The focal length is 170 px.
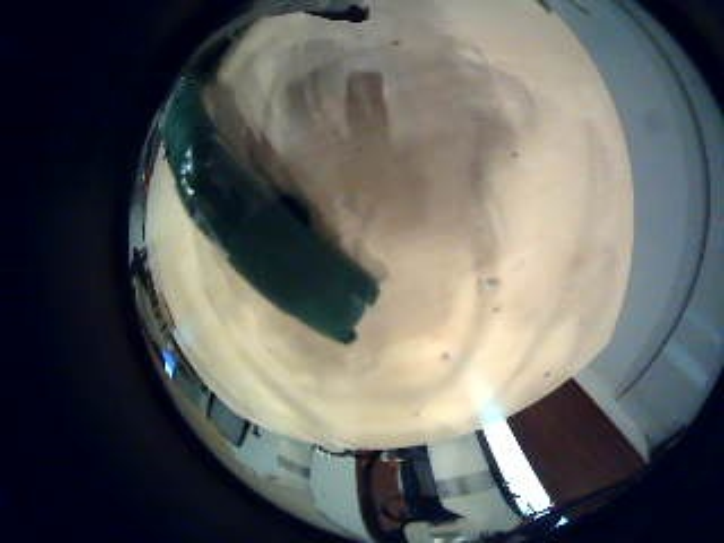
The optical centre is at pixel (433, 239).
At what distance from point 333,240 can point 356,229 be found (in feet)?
0.042

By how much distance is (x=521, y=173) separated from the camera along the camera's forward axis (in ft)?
0.272

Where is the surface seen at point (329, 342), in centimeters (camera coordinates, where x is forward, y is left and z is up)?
(8.6, 6.7, -6.6)

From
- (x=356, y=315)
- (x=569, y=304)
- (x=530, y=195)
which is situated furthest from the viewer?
(x=569, y=304)

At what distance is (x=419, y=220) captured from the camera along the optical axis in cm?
8.0

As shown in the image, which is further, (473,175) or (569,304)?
(569,304)

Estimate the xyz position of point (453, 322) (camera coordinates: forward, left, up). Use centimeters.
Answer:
(9.7, -1.1, -5.1)

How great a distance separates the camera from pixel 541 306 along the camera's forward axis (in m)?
0.110

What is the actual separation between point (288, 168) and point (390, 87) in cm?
6.2

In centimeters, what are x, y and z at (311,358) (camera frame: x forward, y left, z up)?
(8.7, 8.9, -8.6)

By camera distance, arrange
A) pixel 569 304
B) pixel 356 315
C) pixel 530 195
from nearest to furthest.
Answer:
pixel 356 315, pixel 530 195, pixel 569 304

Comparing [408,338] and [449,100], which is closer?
[449,100]

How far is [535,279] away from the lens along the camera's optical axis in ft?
0.333

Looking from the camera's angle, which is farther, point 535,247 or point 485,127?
point 535,247

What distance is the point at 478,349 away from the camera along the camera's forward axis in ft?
0.353

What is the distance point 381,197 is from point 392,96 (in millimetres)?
50

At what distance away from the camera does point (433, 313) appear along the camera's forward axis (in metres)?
0.093

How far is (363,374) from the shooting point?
0.097 m

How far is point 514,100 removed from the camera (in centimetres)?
7.3

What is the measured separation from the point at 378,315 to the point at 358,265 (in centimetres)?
3.5

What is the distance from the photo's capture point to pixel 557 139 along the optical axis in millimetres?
82

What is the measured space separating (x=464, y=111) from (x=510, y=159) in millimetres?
34

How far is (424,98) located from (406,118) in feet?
0.047
